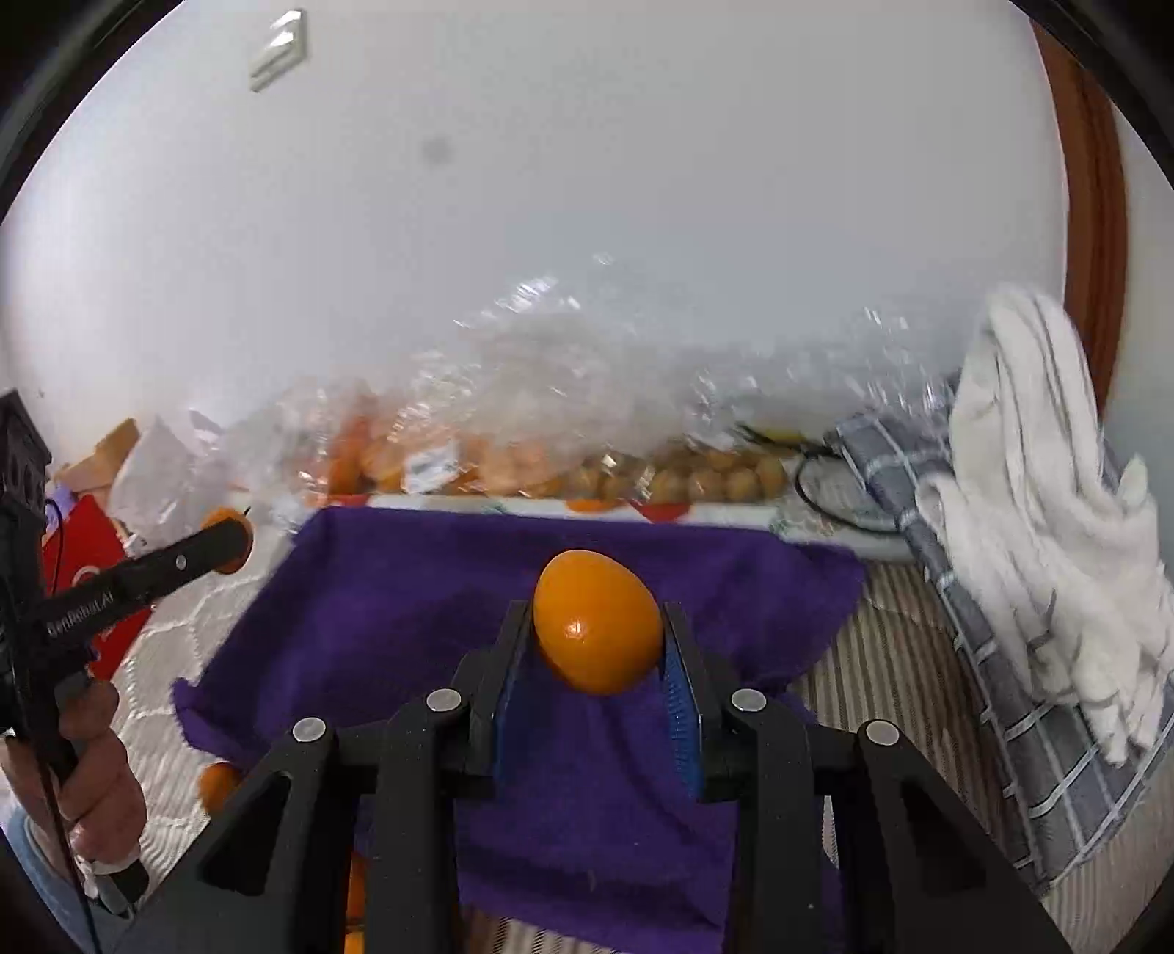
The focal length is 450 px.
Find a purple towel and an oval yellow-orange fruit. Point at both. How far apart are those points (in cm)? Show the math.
Purple towel: pixel (593, 842), depth ≈ 14.8 cm
Oval yellow-orange fruit: pixel (596, 621), depth ≈ 10.3 cm
Gap across the image ≈ 11.4 cm
Depth gap = 14.8 - 10.3 = 4.5 cm
Distance = √(gap across the image² + depth gap²) = √(11.4² + 4.5²) = 12.3 cm
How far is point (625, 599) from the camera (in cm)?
10.8
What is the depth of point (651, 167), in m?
0.277
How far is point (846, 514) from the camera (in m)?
0.249
